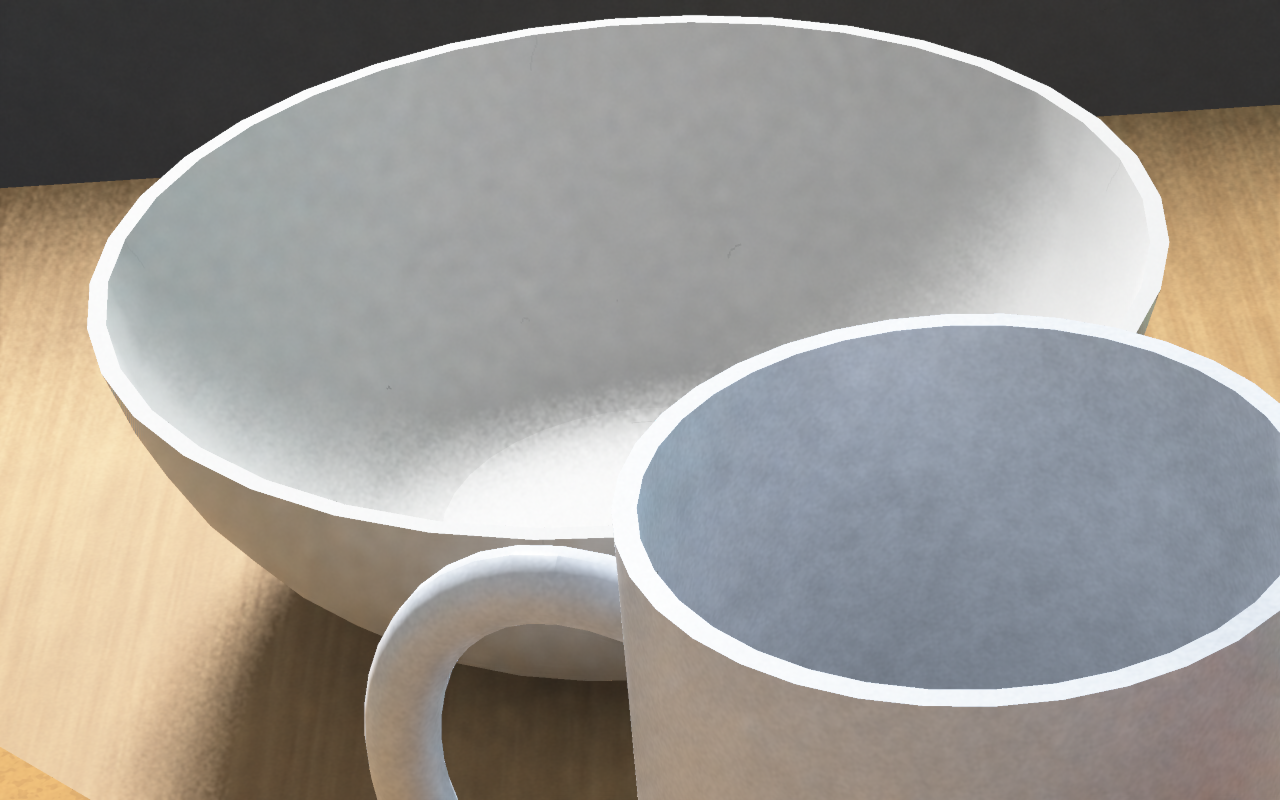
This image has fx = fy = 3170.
Operator: Estimate the distance from the camera to the point at (879, 679).
Robot: 433 mm
Operator: Estimate the distance from the camera to the bowl seen at (571, 276).
Robot: 588 mm
Operator: Estimate the distance from the camera to the point at (678, 202).
Robot: 590 mm
Operator: Estimate the distance from the camera to the point at (1114, 315).
Robot: 514 mm
Operator: Estimate the distance from the camera to the point at (38, 440).
Robot: 587 mm
Operator: Estimate the distance from the camera to the point at (690, 577).
Robot: 402 mm
